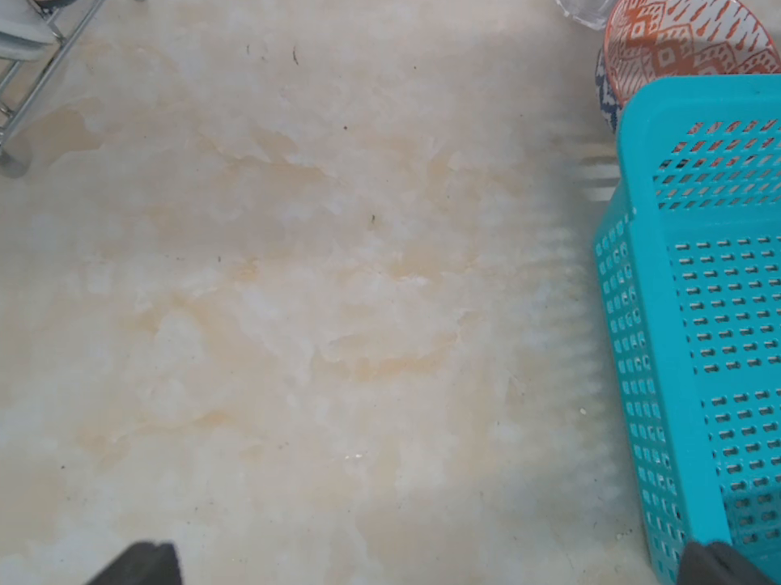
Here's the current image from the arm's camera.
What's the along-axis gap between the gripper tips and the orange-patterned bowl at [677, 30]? 29.2 centimetres.
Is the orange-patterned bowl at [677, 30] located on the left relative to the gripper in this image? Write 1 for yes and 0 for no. 0
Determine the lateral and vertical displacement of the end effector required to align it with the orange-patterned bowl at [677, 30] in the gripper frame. 16.5 centimetres to the right / 4.6 centimetres up.
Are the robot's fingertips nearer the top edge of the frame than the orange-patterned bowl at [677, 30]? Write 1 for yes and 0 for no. 0.
